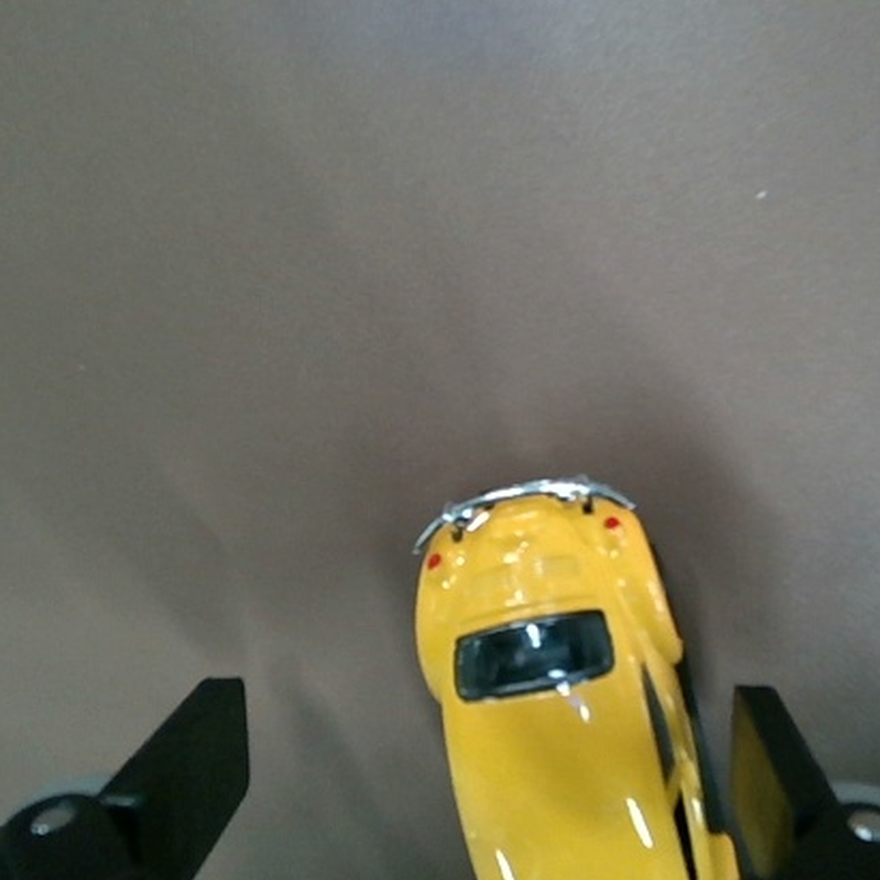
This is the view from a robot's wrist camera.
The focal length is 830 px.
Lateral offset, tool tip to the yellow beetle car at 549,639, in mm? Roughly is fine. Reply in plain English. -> Measured left/right from the fingertips, the yellow beetle car at 549,639 sits 10 millimetres right.
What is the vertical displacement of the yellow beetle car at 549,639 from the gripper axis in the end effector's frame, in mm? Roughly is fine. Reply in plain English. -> Looking through the wrist camera, the vertical separation between the gripper's forward line and the yellow beetle car at 549,639 is 24 millimetres up.
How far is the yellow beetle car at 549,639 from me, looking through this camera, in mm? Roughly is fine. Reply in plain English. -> The distance from the camera to the yellow beetle car at 549,639 is 136 millimetres.
